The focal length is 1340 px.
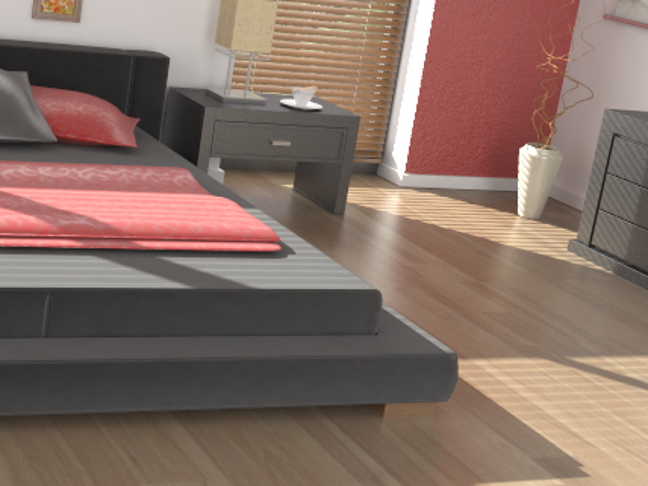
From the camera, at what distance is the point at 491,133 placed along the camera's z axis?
657 cm

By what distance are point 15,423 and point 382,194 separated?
3.26 meters

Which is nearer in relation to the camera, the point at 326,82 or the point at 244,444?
the point at 244,444

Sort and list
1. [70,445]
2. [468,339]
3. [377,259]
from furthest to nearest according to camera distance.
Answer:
[377,259]
[468,339]
[70,445]

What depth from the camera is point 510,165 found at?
668 cm

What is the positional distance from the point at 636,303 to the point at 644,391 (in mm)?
989

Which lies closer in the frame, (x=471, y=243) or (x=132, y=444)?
(x=132, y=444)

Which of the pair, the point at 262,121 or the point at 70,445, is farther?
the point at 262,121

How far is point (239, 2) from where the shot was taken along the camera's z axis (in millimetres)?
5330

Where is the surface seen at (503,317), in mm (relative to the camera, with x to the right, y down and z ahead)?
(602, 251, 4630)

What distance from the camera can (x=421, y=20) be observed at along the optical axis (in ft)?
20.7

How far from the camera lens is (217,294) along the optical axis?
11.1 feet

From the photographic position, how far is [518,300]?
485 cm

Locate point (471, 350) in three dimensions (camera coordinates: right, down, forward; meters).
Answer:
(0.45, 0.33, 4.23)

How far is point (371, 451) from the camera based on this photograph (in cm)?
334

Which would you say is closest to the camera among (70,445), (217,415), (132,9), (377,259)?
(70,445)

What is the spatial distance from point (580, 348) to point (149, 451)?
1802mm

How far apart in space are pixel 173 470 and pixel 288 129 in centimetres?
260

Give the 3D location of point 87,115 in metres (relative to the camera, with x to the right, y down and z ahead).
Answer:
(-0.85, -0.46, 4.75)

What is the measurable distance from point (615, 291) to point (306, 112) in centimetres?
139

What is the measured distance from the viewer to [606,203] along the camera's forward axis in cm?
553

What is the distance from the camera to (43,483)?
9.41 feet

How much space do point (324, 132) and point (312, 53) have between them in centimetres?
80
